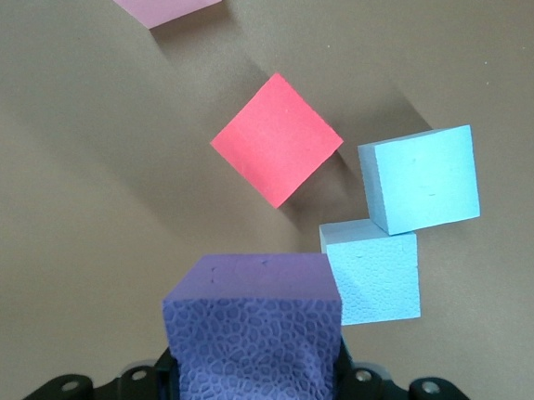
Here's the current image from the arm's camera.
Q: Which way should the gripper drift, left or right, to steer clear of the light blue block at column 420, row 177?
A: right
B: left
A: B: left
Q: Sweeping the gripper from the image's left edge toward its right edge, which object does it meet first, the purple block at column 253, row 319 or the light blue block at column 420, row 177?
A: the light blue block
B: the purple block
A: B: the purple block
